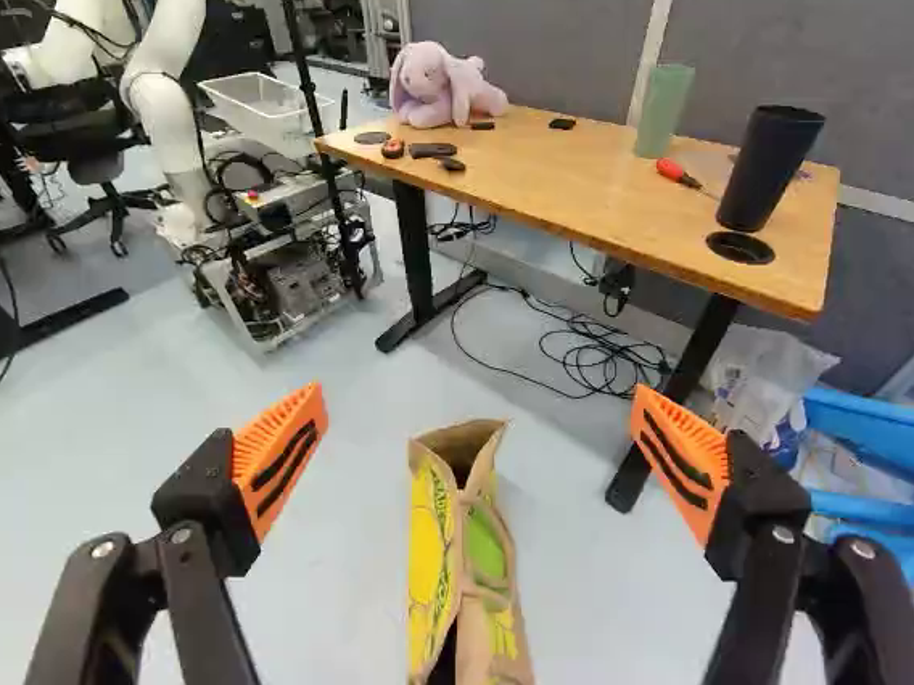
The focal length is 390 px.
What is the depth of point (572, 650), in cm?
75.2
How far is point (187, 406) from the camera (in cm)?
118.2
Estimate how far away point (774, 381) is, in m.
0.924
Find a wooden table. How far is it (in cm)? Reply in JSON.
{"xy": [594, 185], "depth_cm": 73.0}
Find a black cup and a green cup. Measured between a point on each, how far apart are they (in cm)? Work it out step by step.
Black cup: pixel (771, 166), depth ≈ 53.4 cm
Green cup: pixel (663, 111), depth ≈ 78.4 cm
Difference across the image ≈ 21.0 cm
Depth difference = 78.4 − 53.4 = 25.0 cm
Distance = √(difference across the image² + depth difference²) = √(21.0² + 25.0²) = 32.6 cm
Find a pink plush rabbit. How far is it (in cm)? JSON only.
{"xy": [440, 87], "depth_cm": 94.9}
